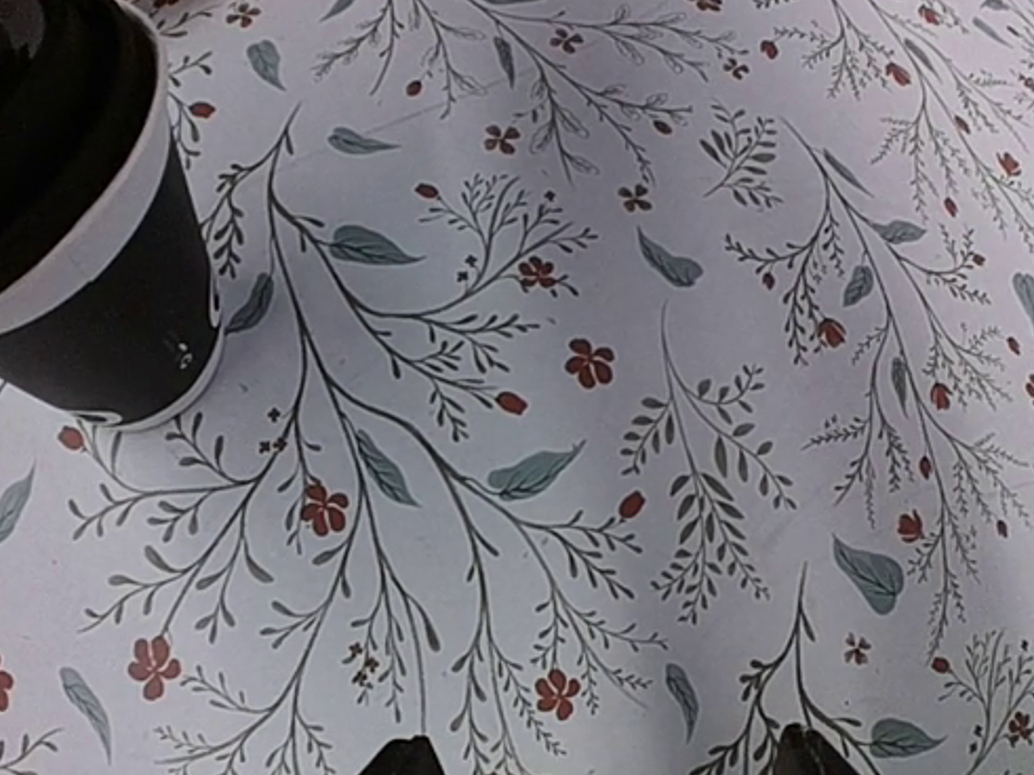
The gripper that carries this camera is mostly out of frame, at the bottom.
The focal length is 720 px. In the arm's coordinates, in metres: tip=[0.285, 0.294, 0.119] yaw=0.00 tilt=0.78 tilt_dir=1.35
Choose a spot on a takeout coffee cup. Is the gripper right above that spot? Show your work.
Takeout coffee cup: at (64, 266)
Spot straight below the gripper: (522, 700)
Gap right in the image ≈ -0.096 m
Gap up in the image ≈ 0.079 m
Image right, in the arm's axes = (cos(yaw), sin(yaw)) = (cos(0.00), sin(0.00)) = (1.000, 0.000)
Image up, in the arm's axes = (-sin(yaw), cos(yaw)) = (0.000, 1.000)
Move = gap right · image right + gap up · image up = -0.096 · (1.000, 0.000) + 0.079 · (0.000, 1.000) = (-0.096, 0.079) m
Target = tip + move = (0.285, 0.294) + (-0.096, 0.079) = (0.189, 0.373) m
Distance to move = √((-0.096)² + 0.079²) = 0.124 m
Lined up (within 0.02 m)? 0.124 ≥ 0.02, so no
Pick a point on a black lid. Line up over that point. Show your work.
Black lid: at (26, 70)
Spot straight below the gripper: (522, 700)
Gap right in the image ≈ -0.104 m
Gap up in the image ≈ 0.107 m
Image right, in the arm's axes = (cos(yaw), sin(yaw)) = (cos(0.00), sin(0.00)) = (1.000, 0.000)
Image up, in the arm's axes = (-sin(yaw), cos(yaw)) = (0.000, 1.000)
Move = gap right · image right + gap up · image up = -0.104 · (1.000, 0.000) + 0.107 · (0.000, 1.000) = (-0.104, 0.107) m
Target = tip + move = (0.285, 0.294) + (-0.104, 0.107) = (0.181, 0.401) m
Distance to move = √((-0.104)² + 0.107²) = 0.149 m
Lined up to begin with (within 0.02 m)? 0.149 ≥ 0.02, so no
